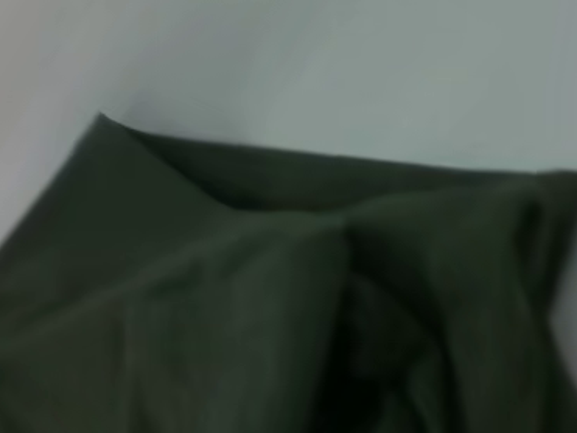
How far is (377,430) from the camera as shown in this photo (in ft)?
1.042

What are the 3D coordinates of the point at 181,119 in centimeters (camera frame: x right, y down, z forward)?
(-5.3, -4.8, 46.6)

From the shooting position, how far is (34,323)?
43.2cm

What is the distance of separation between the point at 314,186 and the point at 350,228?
0.062 meters

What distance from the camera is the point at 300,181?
0.407 m

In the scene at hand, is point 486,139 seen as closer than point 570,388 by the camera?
No

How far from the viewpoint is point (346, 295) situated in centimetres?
33.1

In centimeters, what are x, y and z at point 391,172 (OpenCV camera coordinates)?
(4.2, -1.8, 38.5)

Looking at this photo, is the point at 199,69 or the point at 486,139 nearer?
the point at 486,139

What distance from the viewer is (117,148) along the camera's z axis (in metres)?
0.465

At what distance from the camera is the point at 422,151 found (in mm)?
381

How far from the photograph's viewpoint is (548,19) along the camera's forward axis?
379mm

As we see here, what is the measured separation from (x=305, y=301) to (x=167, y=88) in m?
0.196

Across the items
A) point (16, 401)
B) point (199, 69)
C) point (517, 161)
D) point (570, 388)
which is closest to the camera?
point (570, 388)

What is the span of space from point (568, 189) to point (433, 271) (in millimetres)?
59

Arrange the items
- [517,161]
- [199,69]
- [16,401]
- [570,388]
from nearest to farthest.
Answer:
[570,388] < [517,161] < [16,401] < [199,69]

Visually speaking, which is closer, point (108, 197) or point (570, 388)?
point (570, 388)

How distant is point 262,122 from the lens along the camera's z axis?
43.6 cm

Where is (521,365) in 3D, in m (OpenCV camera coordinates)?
(0.077, 0.049, 0.312)

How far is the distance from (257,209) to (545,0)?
15.1 centimetres

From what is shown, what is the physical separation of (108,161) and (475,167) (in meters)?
0.190

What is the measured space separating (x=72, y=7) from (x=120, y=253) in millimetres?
198

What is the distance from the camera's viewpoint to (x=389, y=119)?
0.398m
